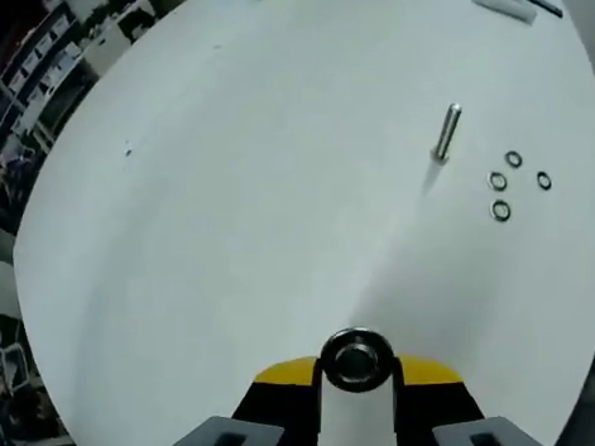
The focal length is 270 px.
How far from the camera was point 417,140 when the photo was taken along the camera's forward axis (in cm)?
21.4

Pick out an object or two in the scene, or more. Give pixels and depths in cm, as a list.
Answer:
- white table (248, 210): 23.3 cm
- thick metal washer (359, 359): 11.4 cm
- threaded stud (447, 132): 16.8 cm

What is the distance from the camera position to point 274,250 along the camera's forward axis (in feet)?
0.70

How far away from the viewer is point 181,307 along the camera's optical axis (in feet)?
0.72

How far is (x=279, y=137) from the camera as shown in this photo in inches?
9.98

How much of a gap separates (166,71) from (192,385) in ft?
1.63

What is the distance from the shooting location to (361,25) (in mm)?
307

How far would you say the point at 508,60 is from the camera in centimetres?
22.8

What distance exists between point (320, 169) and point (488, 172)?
14.9 cm

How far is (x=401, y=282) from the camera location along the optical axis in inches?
6.97

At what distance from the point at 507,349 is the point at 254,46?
477 mm

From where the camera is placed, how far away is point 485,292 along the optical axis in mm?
155

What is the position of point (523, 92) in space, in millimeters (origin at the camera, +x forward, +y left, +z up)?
(204, -254, 165)

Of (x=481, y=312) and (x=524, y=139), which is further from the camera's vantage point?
(x=524, y=139)

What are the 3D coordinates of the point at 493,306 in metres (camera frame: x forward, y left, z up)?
(0.150, -0.140, -0.061)

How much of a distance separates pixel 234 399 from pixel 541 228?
0.30 meters

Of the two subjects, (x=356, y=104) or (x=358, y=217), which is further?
(x=356, y=104)

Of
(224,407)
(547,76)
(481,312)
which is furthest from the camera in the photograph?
(547,76)
